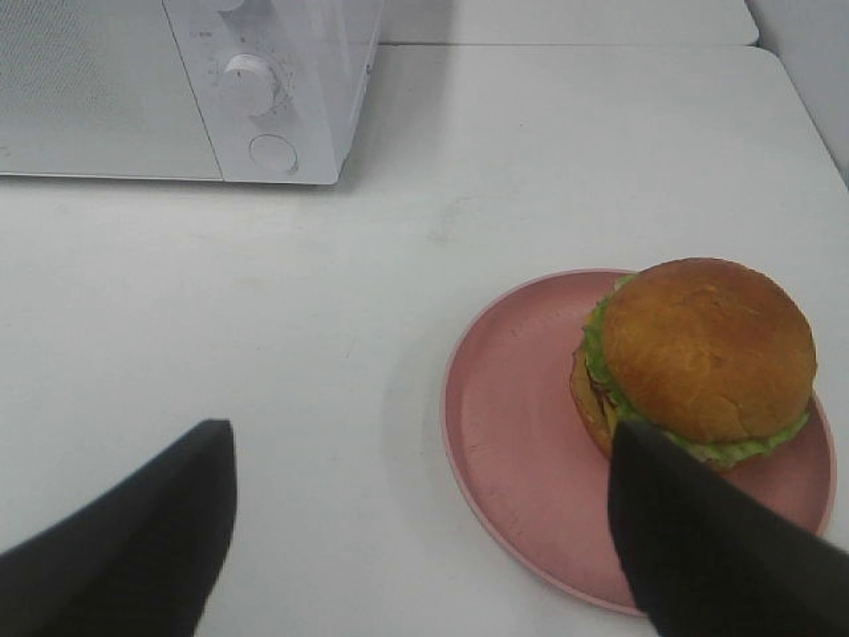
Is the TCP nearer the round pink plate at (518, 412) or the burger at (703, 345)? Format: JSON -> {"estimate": "burger"}
